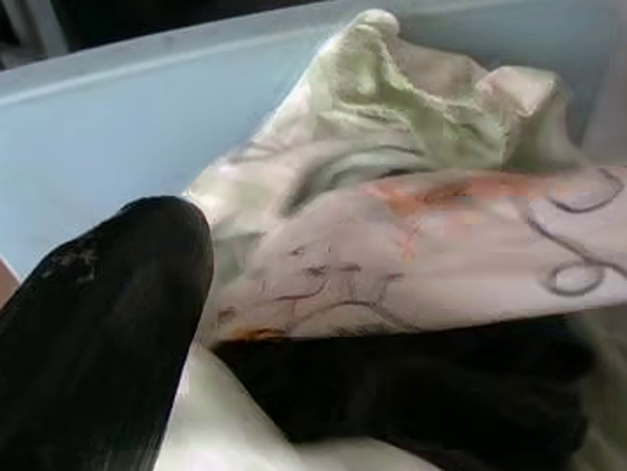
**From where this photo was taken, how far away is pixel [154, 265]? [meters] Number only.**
0.084

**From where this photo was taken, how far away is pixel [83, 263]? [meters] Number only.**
0.078

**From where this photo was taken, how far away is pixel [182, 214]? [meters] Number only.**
0.100

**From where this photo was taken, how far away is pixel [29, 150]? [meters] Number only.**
0.365

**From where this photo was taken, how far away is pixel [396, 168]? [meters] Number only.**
0.316

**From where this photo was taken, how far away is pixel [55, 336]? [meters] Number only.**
0.068

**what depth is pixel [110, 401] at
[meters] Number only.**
0.073

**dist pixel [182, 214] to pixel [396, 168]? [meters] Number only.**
0.224

